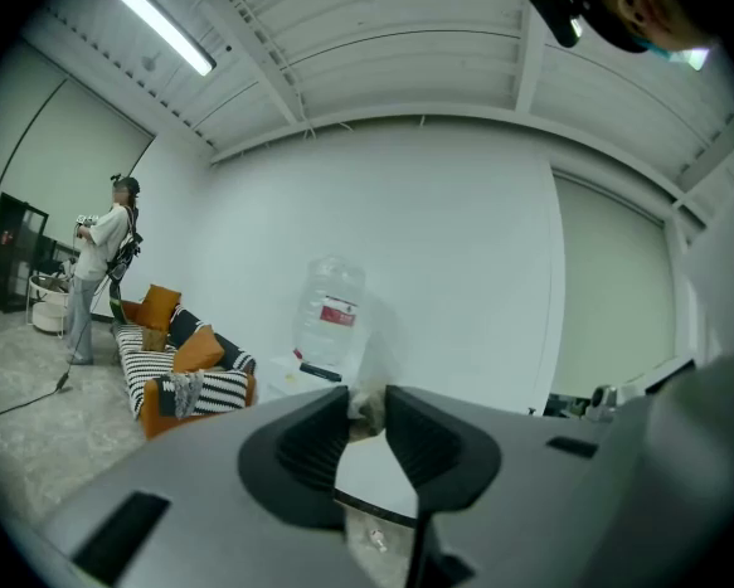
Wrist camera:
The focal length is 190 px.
Between pixel (445, 258) and pixel (259, 231), what's the distance?
[1] 142.6 cm
[2] 74.6 cm
[3] 39.0 cm
Answer: [1] 142.6 cm
Tell me how far into the scene pixel (232, 297) sits, measured from the camera.
[1] 232.2 cm
[2] 403.7 cm
[3] 133.6 cm
[4] 76.9 cm
Answer: [3] 133.6 cm
Which object lies further away from the lens, pixel (428, 339) or pixel (423, 229)?
[1] pixel (428, 339)
[2] pixel (423, 229)
Answer: [2] pixel (423, 229)
If you measured from the camera, would pixel (259, 231) or pixel (445, 258) be closer?
[1] pixel (445, 258)
[2] pixel (259, 231)
Answer: [1] pixel (445, 258)
